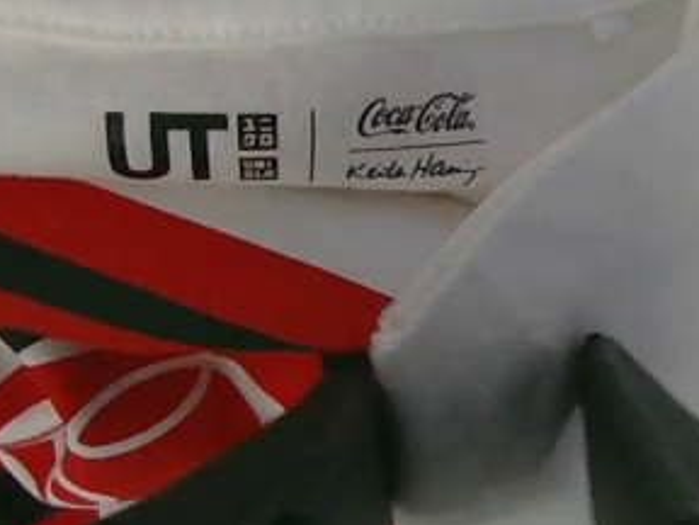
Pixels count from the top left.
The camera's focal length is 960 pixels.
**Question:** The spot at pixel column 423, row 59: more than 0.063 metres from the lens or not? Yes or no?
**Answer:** yes

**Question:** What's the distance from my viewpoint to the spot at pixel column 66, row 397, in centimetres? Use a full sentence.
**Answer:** From the viewpoint of this photo, the spot at pixel column 66, row 397 is 15.2 centimetres away.

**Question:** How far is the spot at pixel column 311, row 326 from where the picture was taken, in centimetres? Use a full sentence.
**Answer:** Looking through the camera, the spot at pixel column 311, row 326 is about 12.8 centimetres away.

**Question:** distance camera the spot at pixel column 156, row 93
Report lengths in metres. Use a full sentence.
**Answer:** In camera coordinates, the spot at pixel column 156, row 93 has a depth of 0.118 metres.

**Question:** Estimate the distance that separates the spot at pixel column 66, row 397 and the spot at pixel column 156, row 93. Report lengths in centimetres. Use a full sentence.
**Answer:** The straight-line distance between the spot at pixel column 66, row 397 and the spot at pixel column 156, row 93 is 5.6 centimetres.

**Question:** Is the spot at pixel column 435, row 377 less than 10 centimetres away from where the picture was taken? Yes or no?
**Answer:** no

